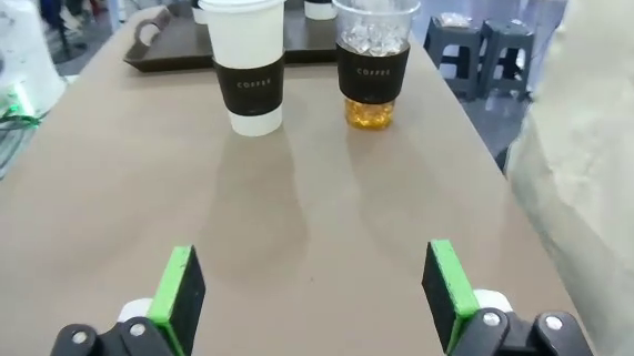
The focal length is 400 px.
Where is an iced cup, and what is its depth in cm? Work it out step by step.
Location: (375, 3)
Opposite edges: (336, 48), (409, 48)
Span in pixels = 409 - 336 = 73 px
True span ≈ 7.5 cm
Distance from the camera = focal length * true span / span in pixels = 400 * 7.5 / 73 = 41.1 cm
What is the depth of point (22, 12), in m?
0.59
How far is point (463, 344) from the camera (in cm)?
7.8
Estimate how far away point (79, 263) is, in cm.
28.2
